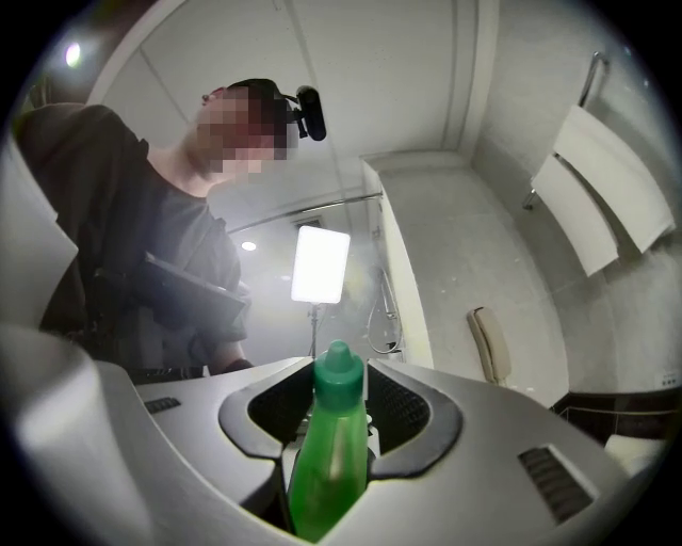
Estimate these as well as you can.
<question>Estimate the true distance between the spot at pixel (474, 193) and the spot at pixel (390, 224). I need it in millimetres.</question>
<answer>464 millimetres</answer>
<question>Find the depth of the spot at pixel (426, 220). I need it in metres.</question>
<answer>0.592 metres</answer>
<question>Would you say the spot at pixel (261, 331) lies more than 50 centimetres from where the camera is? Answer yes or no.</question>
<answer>yes</answer>
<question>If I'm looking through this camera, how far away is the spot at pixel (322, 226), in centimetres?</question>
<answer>120.8 centimetres</answer>
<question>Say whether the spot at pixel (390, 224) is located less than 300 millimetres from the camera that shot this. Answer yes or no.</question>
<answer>no</answer>
